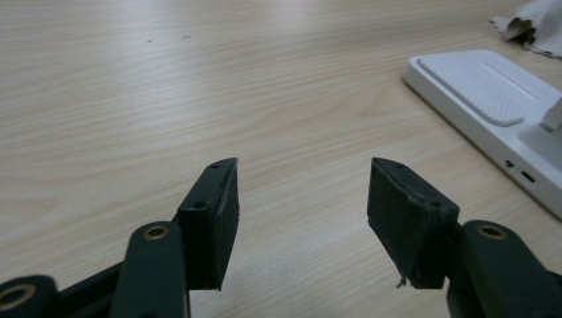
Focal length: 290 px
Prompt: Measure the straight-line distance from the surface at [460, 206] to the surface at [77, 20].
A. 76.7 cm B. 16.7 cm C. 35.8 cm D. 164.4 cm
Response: C. 35.8 cm

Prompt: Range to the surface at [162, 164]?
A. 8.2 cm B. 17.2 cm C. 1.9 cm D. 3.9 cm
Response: B. 17.2 cm

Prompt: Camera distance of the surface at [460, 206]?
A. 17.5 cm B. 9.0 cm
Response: A. 17.5 cm

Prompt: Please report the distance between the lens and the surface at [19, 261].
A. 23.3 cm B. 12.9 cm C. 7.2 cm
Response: B. 12.9 cm

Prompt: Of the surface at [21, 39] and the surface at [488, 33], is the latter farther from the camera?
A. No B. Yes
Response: B. Yes

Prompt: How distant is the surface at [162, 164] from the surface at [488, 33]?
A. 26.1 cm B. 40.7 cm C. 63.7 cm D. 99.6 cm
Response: B. 40.7 cm

